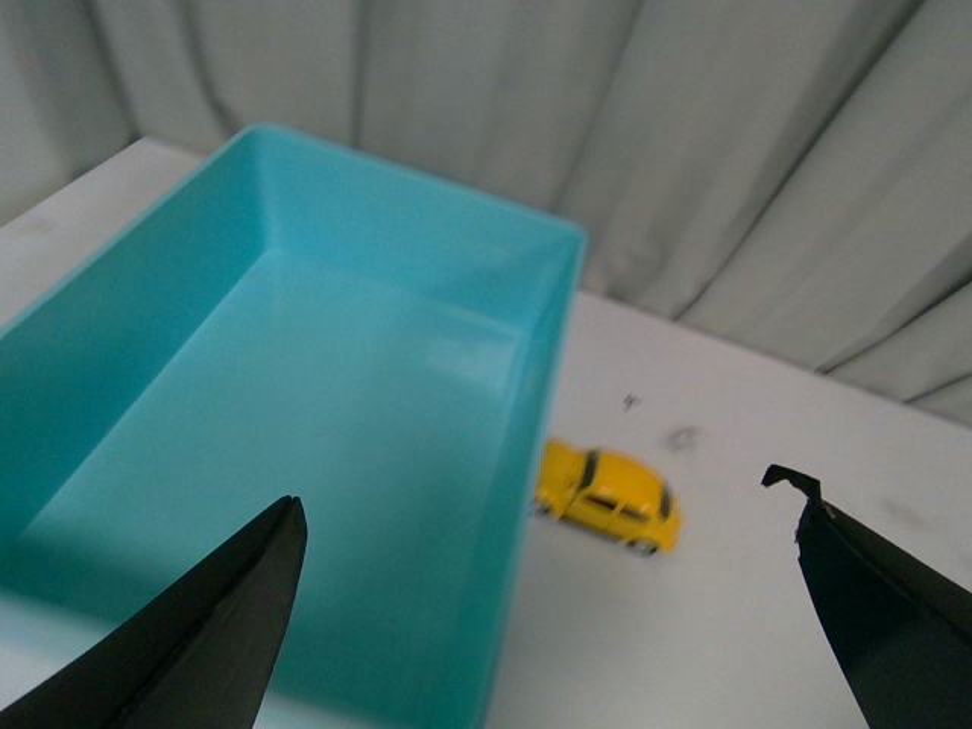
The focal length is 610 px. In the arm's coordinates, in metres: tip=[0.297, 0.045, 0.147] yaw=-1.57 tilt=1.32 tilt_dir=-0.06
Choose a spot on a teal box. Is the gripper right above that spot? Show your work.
Teal box: at (304, 426)
Spot straight below the gripper: below the image
Gap right in the image: about -0.069 m
Gap up in the image: about 0.185 m
Image right, in the arm's axes = (cos(yaw), sin(yaw)) = (cos(-1.57), sin(-1.57)) = (0.001, -1.000)
Image up, in the arm's axes = (-sin(yaw), cos(yaw)) = (1.000, 0.001)
Move = gap right * image right + gap up * image up = -0.069 * (0.001, -1.000) + 0.185 * (1.000, 0.001) = (0.185, 0.069) m
New position = tip + move = (0.297, 0.045) + (0.185, 0.069) = (0.482, 0.114) m
Distance to move = sqrt(0.185^2 + 0.069^2) = 0.197 m
Lined up (within 0.02 m)? 0.197 >= 0.02, so no
